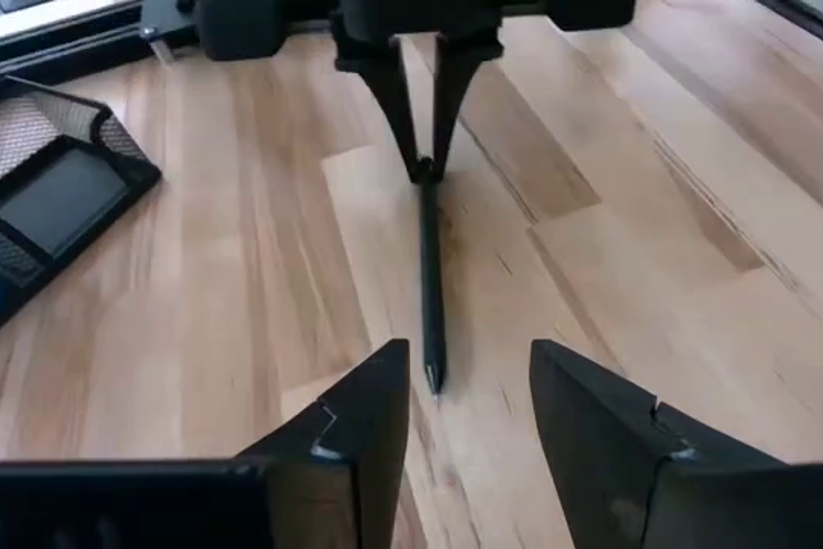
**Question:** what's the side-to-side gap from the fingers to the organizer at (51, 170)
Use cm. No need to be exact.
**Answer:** 27 cm to the left.

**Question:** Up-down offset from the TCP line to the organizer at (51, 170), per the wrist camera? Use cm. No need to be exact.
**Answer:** 1 cm up.

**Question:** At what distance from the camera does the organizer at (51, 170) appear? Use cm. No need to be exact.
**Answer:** Roughly 33 cm.

